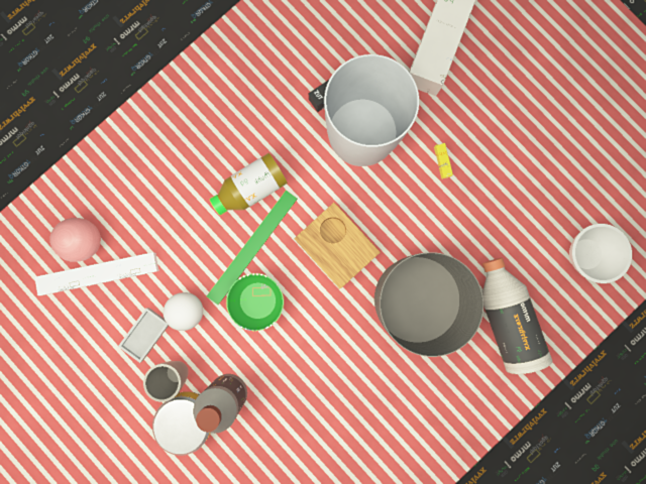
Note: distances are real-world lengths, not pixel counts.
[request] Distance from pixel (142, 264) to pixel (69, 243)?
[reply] 10.4 cm
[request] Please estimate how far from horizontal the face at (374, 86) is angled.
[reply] 87°
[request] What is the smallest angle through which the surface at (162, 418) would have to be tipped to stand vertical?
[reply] 89°
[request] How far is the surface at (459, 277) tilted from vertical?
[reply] 3°
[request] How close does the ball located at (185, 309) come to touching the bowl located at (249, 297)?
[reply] 3.9 cm
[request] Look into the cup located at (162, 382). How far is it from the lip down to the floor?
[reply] 6.3 cm
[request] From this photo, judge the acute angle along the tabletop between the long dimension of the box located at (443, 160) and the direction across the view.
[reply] 77°
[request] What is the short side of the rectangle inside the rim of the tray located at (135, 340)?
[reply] 3.6 cm
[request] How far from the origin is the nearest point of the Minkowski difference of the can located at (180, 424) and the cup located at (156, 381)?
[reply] 0.7 cm
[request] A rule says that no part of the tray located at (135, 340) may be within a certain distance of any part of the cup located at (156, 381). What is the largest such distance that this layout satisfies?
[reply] 3.3 cm
